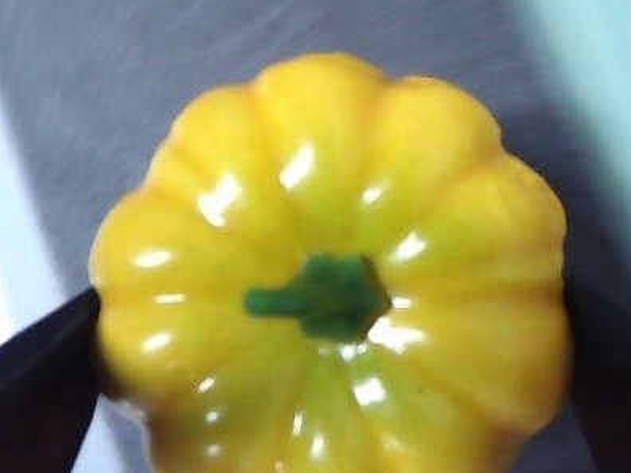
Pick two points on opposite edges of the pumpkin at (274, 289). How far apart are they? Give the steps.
True size ≈ 6.5 cm
Opposite edges: (101, 297), (560, 278)
Size in pixels = √((560 − 101)² + (297 − 278)²) = 459 px
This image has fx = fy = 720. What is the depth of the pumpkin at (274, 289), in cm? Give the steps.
Depth = focal length × true size / size in pixels = 720 × 6.5 / 459 = 10.2 cm
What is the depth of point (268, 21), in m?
0.218
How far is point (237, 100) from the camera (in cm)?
11.0
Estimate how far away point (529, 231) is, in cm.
10.1
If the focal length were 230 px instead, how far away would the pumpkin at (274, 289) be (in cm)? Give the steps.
Depth = focal length × true size / size in pixels = 230 × 6.5 / 459 = 3.3 cm
